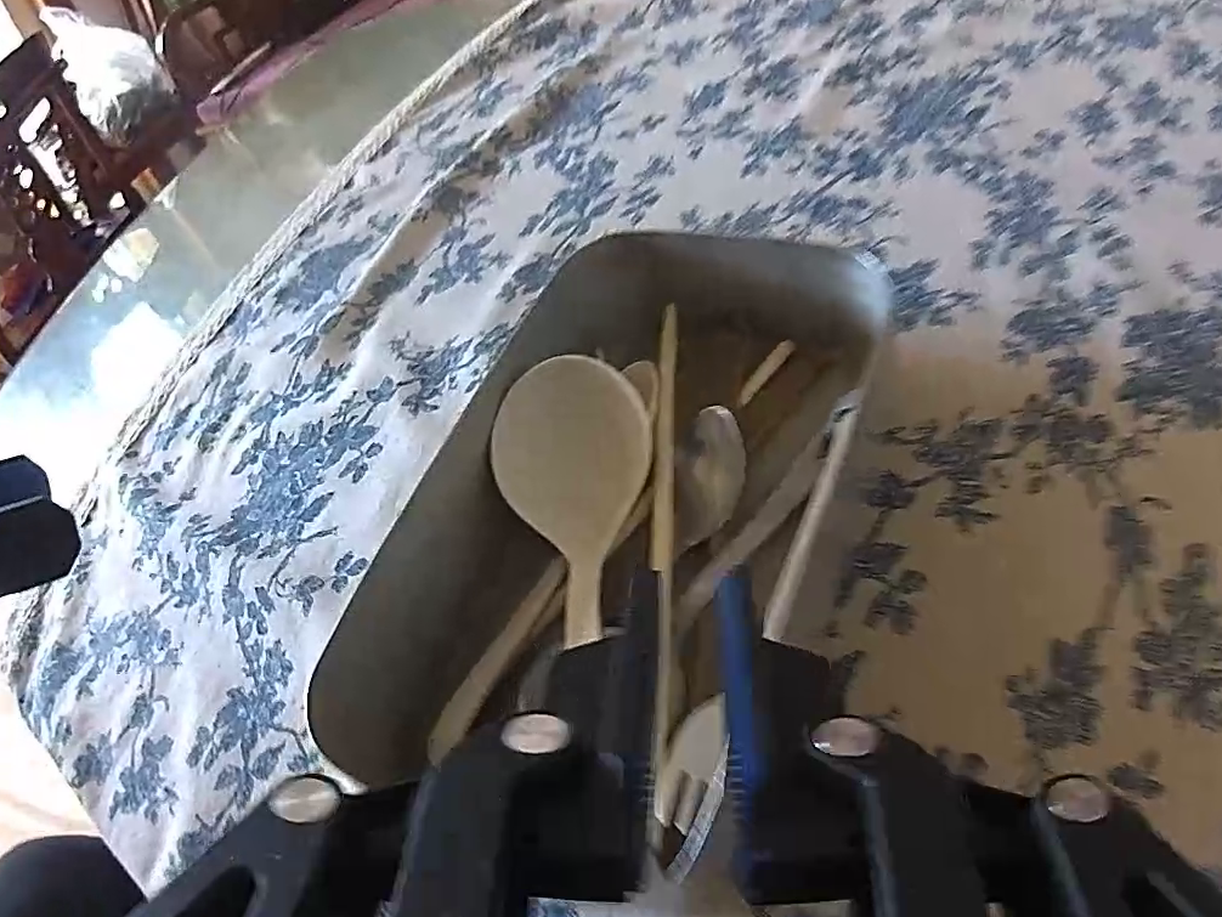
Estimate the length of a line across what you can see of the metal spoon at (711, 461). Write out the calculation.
Actual span ≈ 4.3 cm
Endpoints: (710, 539), (713, 405)
Apparent span = √((713 - 710)² + (539 - 405)²) = 134 px
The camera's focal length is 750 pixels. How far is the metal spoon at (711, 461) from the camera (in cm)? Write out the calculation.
Distance from the camera = focal length × actual span / apparent span = 750 × 4.3 / 134 = 24.1 cm
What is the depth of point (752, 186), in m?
0.369
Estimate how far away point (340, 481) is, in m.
0.312
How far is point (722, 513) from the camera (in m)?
0.239
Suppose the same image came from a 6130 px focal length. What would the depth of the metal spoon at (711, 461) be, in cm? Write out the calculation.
Distance from the camera = focal length × actual span / apparent span = 6130 × 4.3 / 134 = 196.7 cm
